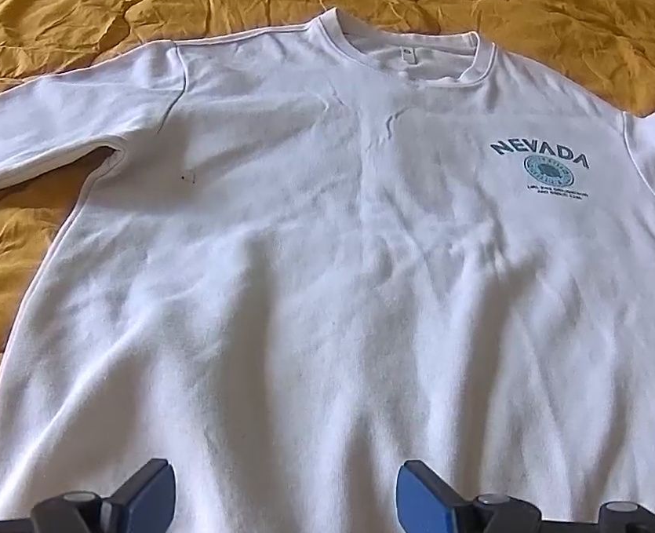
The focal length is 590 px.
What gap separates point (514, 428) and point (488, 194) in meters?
0.223

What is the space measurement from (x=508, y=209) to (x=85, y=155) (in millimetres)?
321

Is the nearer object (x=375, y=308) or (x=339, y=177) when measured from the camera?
(x=375, y=308)

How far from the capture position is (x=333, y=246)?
36.6cm

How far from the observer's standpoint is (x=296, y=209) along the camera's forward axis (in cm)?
40.2

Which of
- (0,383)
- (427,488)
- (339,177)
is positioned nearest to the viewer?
(427,488)

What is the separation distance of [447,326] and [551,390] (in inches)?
2.67

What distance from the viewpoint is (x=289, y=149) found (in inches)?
17.75

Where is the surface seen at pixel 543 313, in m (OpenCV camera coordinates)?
(0.132, 0.027, 0.342)

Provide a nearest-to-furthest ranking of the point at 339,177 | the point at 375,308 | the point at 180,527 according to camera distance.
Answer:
the point at 180,527, the point at 375,308, the point at 339,177

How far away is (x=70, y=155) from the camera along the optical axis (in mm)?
377

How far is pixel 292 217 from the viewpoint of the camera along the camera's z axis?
393 millimetres

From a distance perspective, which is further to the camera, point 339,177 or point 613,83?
point 613,83

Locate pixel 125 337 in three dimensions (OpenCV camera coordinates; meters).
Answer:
(-0.097, 0.033, 0.269)

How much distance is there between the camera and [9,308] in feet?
0.937

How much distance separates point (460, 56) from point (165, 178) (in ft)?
1.197

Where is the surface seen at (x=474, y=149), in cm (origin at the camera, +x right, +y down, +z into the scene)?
(12.6, -10.2, 48.9)

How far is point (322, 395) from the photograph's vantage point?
0.274m

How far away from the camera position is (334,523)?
22.5 cm

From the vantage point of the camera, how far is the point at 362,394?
0.274 metres

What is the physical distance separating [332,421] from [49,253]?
196 mm

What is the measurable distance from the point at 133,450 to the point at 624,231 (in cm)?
39.2

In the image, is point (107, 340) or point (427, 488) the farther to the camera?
point (107, 340)
